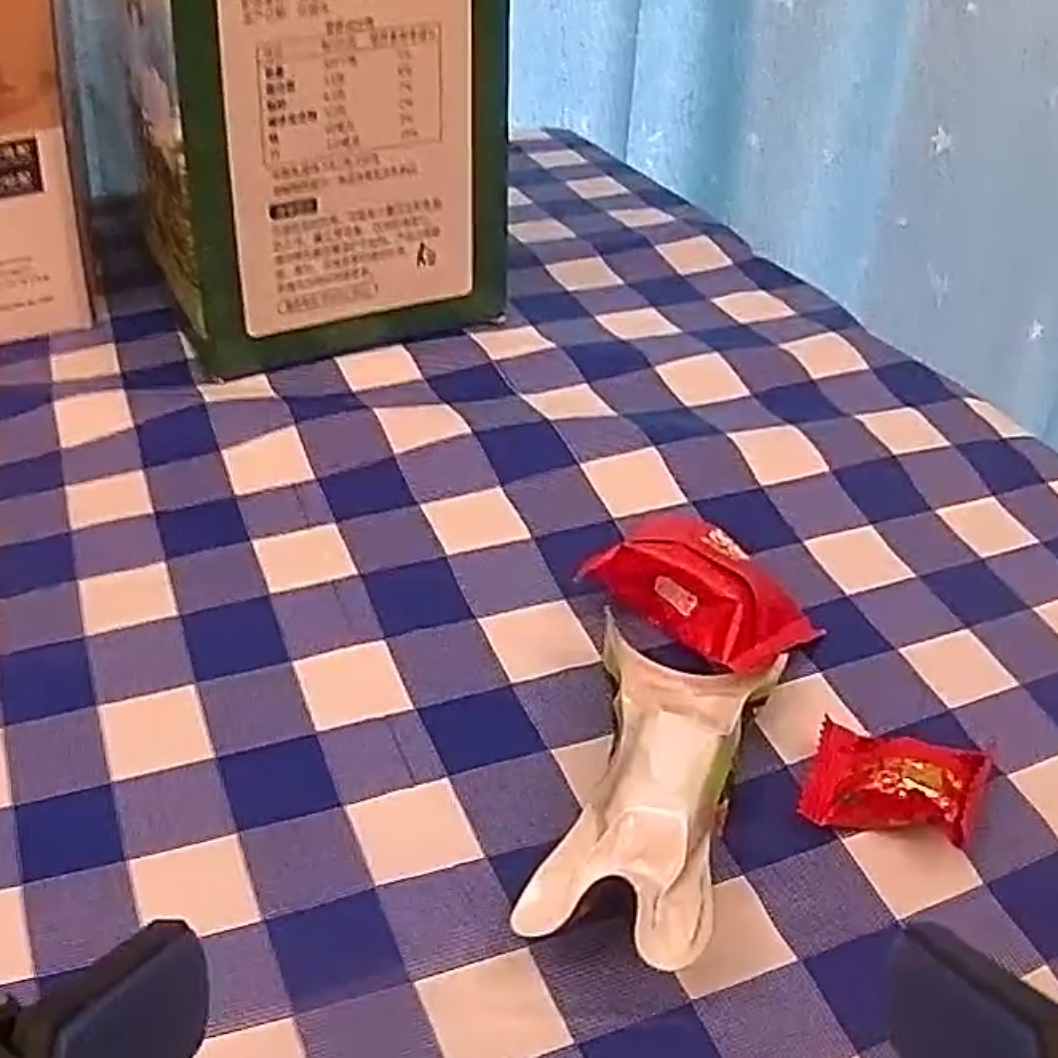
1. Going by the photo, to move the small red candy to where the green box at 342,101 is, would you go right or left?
left
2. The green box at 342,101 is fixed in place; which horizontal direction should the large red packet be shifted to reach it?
left
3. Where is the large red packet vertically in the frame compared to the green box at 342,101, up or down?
down
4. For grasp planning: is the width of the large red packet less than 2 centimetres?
Nope
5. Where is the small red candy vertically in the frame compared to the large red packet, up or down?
down
